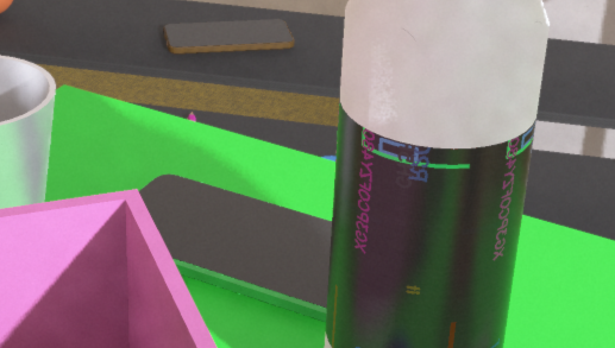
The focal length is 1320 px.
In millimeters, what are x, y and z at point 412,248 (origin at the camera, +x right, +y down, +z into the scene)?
(40, 28, 502)

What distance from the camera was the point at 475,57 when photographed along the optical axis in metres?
0.462

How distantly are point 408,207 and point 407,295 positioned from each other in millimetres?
39

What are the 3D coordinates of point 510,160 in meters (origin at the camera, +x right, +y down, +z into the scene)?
(0.076, -0.005, 0.493)

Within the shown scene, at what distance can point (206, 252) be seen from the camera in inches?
26.42

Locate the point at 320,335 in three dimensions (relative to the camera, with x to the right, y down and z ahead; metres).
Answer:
(0.006, 0.077, 0.628)

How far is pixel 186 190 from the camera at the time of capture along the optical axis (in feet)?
2.374

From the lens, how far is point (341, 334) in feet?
1.780

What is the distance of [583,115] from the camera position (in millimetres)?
1357

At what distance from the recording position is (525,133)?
0.494 metres

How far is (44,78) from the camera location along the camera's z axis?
65.1 centimetres

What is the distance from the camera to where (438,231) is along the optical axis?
49.7cm

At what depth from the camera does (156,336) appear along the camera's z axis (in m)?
0.477
